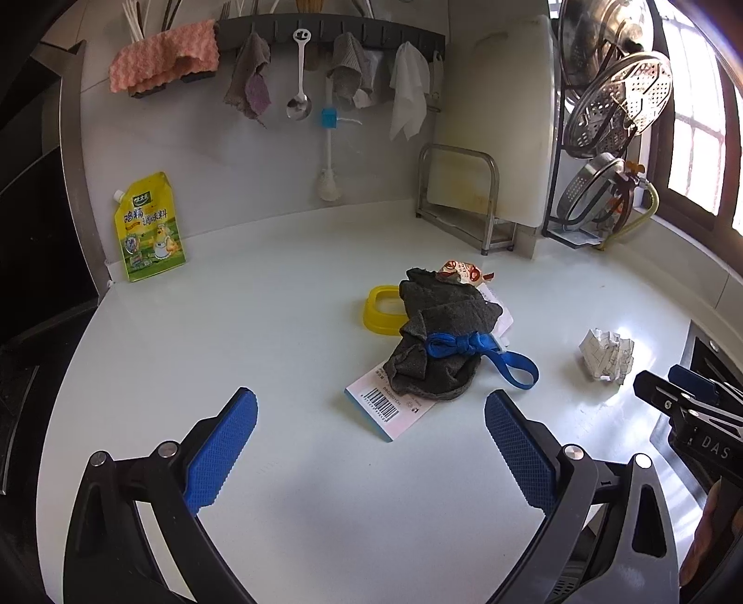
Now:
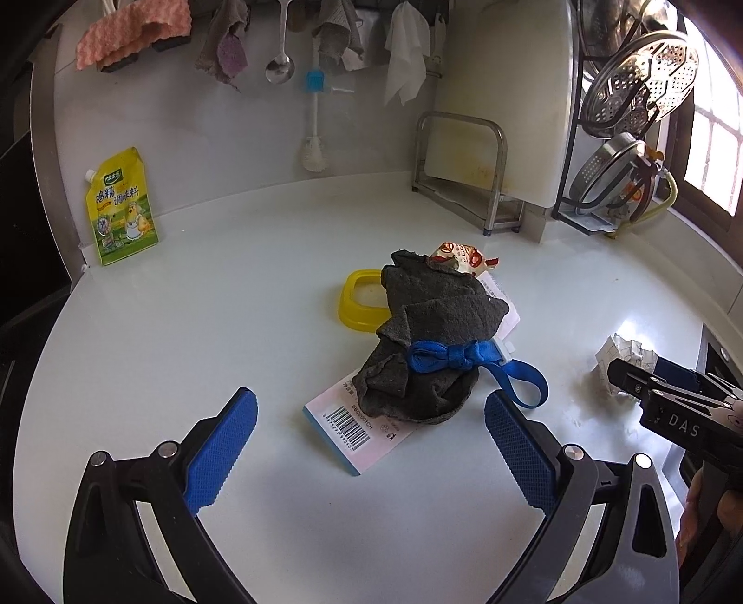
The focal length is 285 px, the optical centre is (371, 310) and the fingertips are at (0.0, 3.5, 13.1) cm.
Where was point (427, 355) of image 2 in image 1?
[440, 343]
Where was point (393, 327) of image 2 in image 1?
[412, 325]
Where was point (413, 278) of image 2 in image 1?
[425, 289]
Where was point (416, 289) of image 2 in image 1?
[428, 297]
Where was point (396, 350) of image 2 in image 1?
[416, 342]
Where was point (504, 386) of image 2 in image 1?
[502, 371]
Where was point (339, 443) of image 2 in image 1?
[375, 416]
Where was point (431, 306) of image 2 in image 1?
[441, 309]
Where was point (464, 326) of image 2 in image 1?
[467, 323]
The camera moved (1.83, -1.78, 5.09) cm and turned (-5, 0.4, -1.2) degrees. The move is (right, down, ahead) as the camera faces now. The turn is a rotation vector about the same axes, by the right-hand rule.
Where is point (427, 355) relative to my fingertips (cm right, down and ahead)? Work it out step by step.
In image 1: (440, 343)
Lens distortion: small
With the camera's turn undone = (440, 343) rotated by (5, -0.4, 1.2) degrees = (437, 319)
Parallax in y = 319 - 355 = -36 px
Pixels from centre = 319 - 310 = 9 px
Depth = (focal length * move down - pixels from centre * move ahead) / parallax = (285 * (-1.78) - 9 * 5.09) / (-36) = (-507.3 - 45.81) / (-36) = -553.11 / (-36) = 15.4 cm
Right of the camera = (x - centre x) * depth / focal length = (427 - 371) * 15.4 / 285 = 3.0 cm
Down from the camera = (y - centre y) * depth / focal length = (355 - 310) * 15.4 / 285 = 2.4 cm
From the fingertips = (right, down, depth) - fingertips = (3.0, 2.4, 15.4) - (0.0, 3.5, 13.1) = (3.0, -1.1, 2.3) cm
Between the fingers? no
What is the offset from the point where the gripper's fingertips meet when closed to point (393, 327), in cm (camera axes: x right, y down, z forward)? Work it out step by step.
In image 1: (412, 325)
Lens distortion: small
With the camera's turn undone = (412, 325) rotated by (5, -0.4, 1.2) degrees = (410, 301)
Parallax in y = 301 - 327 = -26 px
Pixels from centre = 301 - 310 = -9 px
Depth = (focal length * move down - pixels from centre * move ahead) / parallax = (285 * (-1.78) - (-9) * 5.09) / (-26) = (-507.3 - (-45.81)) / (-26) = -461.49 / (-26) = 17.7 cm
Right of the camera = (x - centre x) * depth / focal length = (393 - 371) * 17.7 / 285 = 1.4 cm
Down from the camera = (y - centre y) * depth / focal length = (327 - 310) * 17.7 / 285 = 1.1 cm
From the fingertips = (right, down, depth) - fingertips = (1.4, 1.1, 17.7) - (0.0, 3.5, 13.1) = (1.4, -2.4, 4.6) cm
Between the fingers? no
